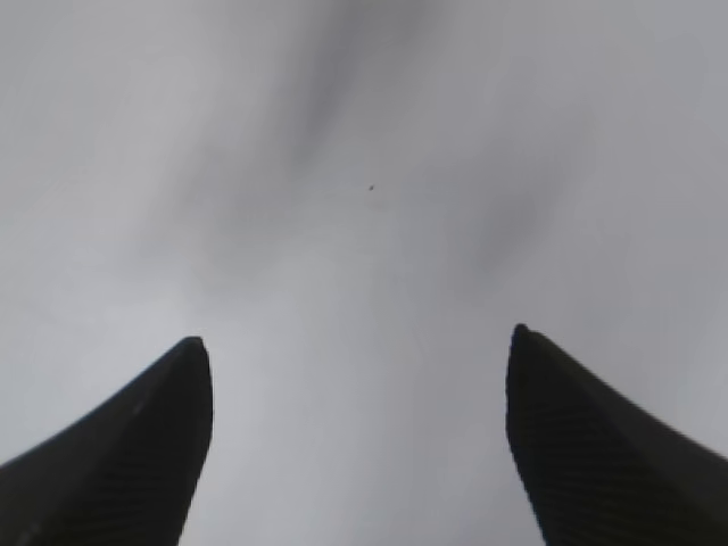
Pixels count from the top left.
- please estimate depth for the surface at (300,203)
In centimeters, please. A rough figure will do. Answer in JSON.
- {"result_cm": 21}
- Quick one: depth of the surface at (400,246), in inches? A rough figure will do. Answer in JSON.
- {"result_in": 9}
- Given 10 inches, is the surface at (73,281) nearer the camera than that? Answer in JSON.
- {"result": true}
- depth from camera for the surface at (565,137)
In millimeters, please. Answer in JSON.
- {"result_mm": 228}
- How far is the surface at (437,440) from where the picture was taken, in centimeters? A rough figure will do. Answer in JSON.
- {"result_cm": 24}
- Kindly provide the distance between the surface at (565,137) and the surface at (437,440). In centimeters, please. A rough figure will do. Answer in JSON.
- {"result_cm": 14}
